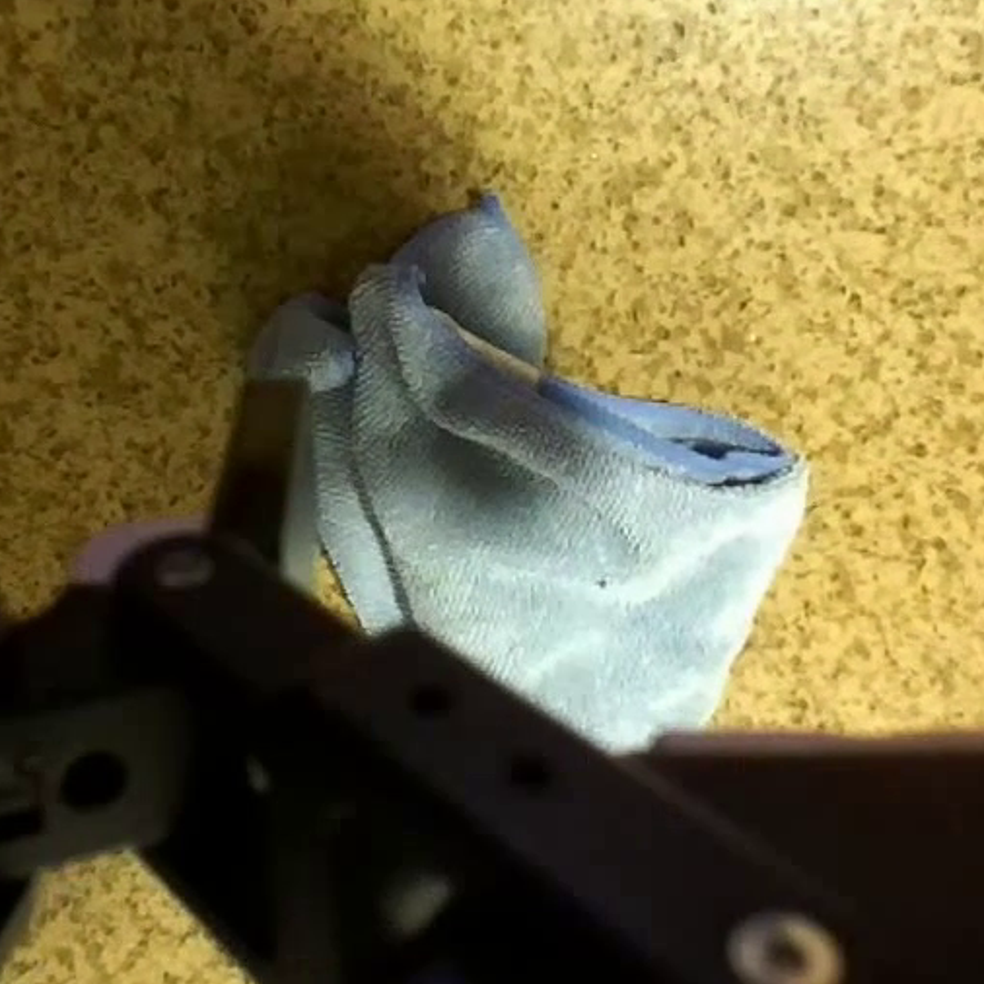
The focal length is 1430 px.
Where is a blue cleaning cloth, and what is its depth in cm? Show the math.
Pixel: (570, 543)
Endpoints: (295, 304), (729, 676)
Span in pixels = sqrt((729 - 295)^2 + (676 - 304)^2) = 572 px
Actual span: about 16.8 cm
Distance = focal length * actual span / span in pixels = 1430 * 16.8 / 572 = 42.0 cm
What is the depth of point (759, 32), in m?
0.417
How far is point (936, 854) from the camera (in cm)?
8.7
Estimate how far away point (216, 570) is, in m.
0.114
